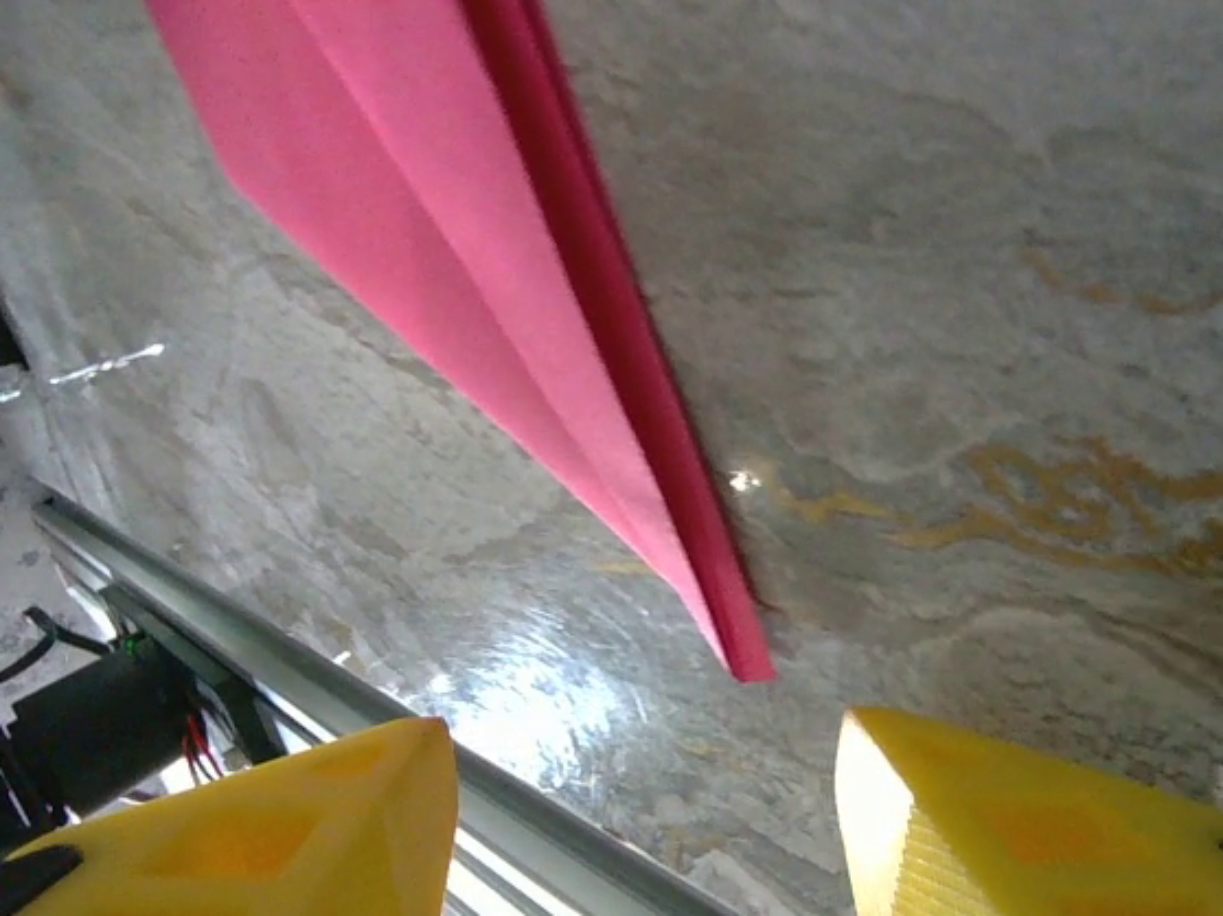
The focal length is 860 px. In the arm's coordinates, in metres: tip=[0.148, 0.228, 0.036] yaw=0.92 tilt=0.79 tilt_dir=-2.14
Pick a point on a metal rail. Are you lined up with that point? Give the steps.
Metal rail: pixel (559, 866)
Spot straight below the gripper: (776, 647)
Offset right in the image ≈ -0.051 m
Offset up in the image ≈ -0.097 m
Image right, in the arm's axes = (cos(yaw), sin(yaw)) = (cos(0.92), sin(0.92)) = (0.606, 0.796)
Image up, in the arm's axes = (-sin(yaw), cos(yaw)) = (-0.796, 0.606)
Move = offset right * image right + offset up * image up = -0.051 * (0.606, 0.796) + (-0.097) * (-0.796, 0.606) = (0.046, -0.099) m
New position = tip + move = (0.148, 0.228) + (0.046, -0.099) = (0.194, 0.129) m
Distance to move = sqrt(0.046^2 + (-0.099)^2) = 0.109 m
Lined up (within 0.02 m)? 0.109 >= 0.02, so no
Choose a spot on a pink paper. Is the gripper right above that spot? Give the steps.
Pink paper: pixel (351, 44)
Spot straight below the gripper: (776, 647)
Offset right in the image ≈ -0.074 m
Offset up in the image ≈ 0.067 m
Image right, in the arm's axes = (cos(yaw), sin(yaw)) = (cos(0.92), sin(0.92)) = (0.606, 0.796)
Image up, in the arm's axes = (-sin(yaw), cos(yaw)) = (-0.796, 0.606)
Move = offset right * image right + offset up * image up = -0.074 * (0.606, 0.796) + 0.067 * (-0.796, 0.606) = (-0.098, -0.018) m
New position = tip + move = (0.148, 0.228) + (-0.098, -0.018) = (0.050, 0.210) m
Distance to move = sqrt((-0.098)^2 + (-0.018)^2) = 0.100 m
Lined up (within 0.02 m)? 0.100 >= 0.02, so no
